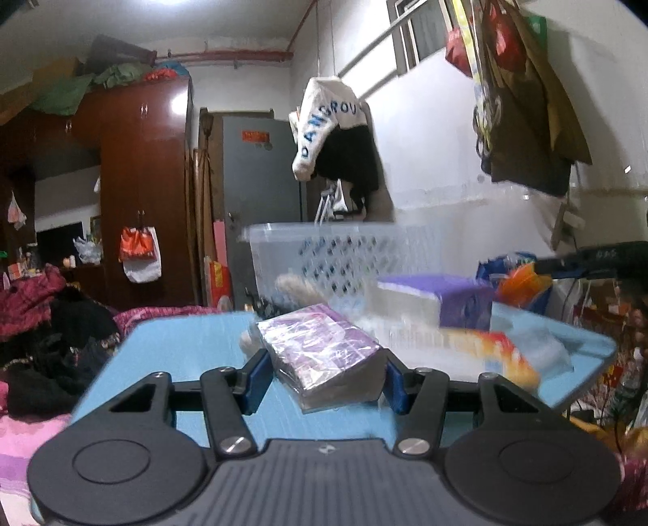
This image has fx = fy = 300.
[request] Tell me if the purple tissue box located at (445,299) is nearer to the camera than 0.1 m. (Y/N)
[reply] N
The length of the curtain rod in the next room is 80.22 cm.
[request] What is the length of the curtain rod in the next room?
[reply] The curtain rod in the next room is 80.22 cm long.
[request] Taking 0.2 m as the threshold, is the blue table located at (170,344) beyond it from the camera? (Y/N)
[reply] Y
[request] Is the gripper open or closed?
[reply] Closed around a packet
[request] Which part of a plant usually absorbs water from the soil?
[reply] The roots usually absorb water from the soil.
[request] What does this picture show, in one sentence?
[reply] A robot gripper faces a light blue table holding packets and a clear plastic basket in a cluttered room with a wooden wardrobe and hanging clothes.
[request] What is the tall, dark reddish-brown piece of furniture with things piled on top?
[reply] A wardrobe
